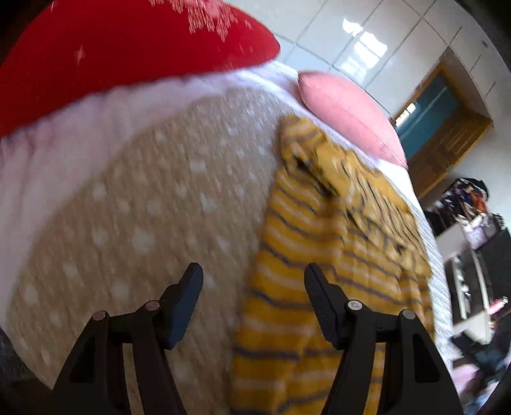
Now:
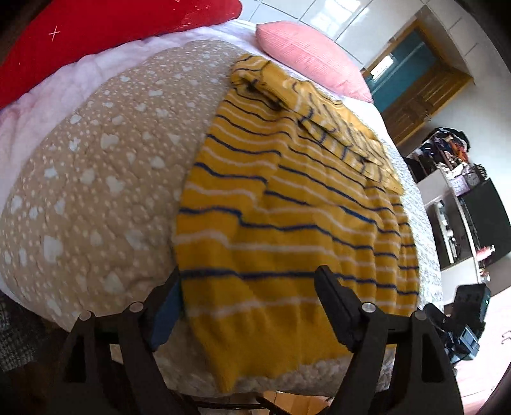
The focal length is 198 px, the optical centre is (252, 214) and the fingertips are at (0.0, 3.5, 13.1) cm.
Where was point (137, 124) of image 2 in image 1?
[177, 218]
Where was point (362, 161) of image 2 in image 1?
[399, 249]
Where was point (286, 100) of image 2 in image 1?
[338, 189]
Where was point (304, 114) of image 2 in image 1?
[355, 206]
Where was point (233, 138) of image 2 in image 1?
[288, 247]
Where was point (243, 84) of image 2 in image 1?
[294, 160]
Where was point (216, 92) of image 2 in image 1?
[265, 170]
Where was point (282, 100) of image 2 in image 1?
[335, 188]
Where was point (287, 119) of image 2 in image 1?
[339, 213]
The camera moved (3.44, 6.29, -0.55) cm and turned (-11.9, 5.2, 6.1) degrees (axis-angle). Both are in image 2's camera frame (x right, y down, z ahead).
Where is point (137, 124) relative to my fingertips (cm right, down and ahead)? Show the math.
Match in image 1: (177, 218)
Lens distortion: too large to triangulate
Estimated depth ≈ 14.4 cm
Right of the camera ≈ -10.6 cm
Down from the camera ≈ -8.3 cm
From the fingertips = (right, down, depth) − fingertips = (-10.6, -8.3, 14.4) − (0.0, 3.5, 13.1) = (-10.6, -11.8, 1.3) cm
Would closing now pinch that exact spot? no
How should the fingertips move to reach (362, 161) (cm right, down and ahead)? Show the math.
Match in image 1: (399, 249)
Lens distortion: too large to triangulate
Estimated depth ≈ 26.3 cm
Right of the camera ≈ 16.9 cm
Down from the camera ≈ -8.2 cm
From the fingertips = (right, down, depth) − fingertips = (16.9, -8.2, 26.3) − (0.0, 3.5, 13.1) = (16.9, -11.7, 13.2) cm
Would closing now pinch that exact spot? no
